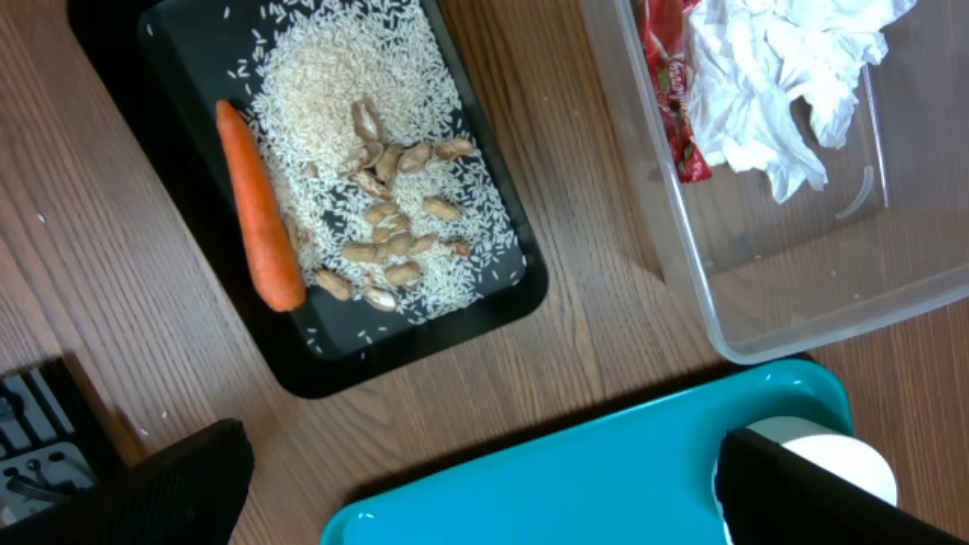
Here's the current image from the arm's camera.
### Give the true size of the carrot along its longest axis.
approx. 13.5 cm

